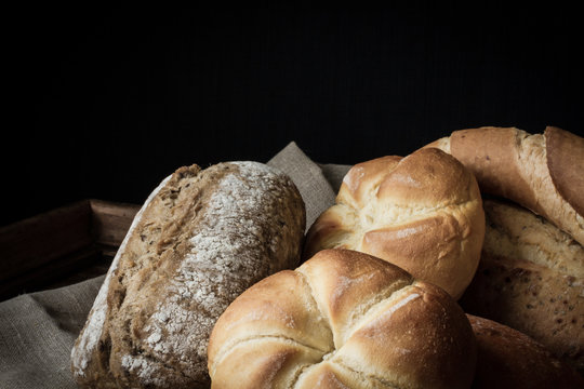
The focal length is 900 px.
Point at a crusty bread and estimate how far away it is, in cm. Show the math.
Location: (409, 216)
Edge pixels: (327, 210), (482, 229)
Apparent size = √((482 - 327)² + (229 - 210)²) = 156 px
True size ≈ 9.5 cm
Depth = focal length × true size / apparent size = 900 × 9.5 / 156 = 54.8 cm
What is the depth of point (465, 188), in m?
0.550
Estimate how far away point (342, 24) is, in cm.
76.6
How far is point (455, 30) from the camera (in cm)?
73.2
